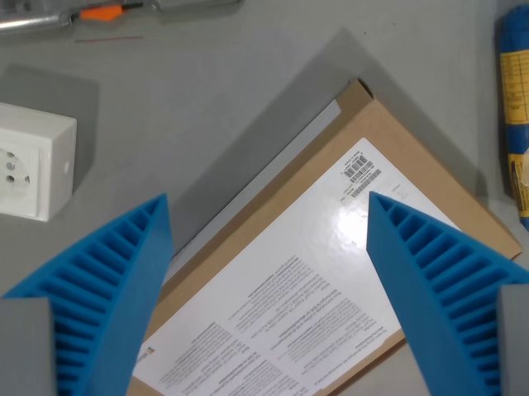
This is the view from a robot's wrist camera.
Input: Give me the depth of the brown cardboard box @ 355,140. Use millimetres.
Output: Its depth is about 302 mm.
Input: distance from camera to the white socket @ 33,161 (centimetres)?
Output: Estimated at 31.5 cm.
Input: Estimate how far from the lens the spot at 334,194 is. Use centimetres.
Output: I'd estimate 31.7 cm.
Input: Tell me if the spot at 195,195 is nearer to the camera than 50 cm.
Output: yes
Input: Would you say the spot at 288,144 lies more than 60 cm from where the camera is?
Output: no
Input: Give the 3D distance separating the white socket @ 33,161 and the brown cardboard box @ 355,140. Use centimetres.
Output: About 19.9 cm apart.
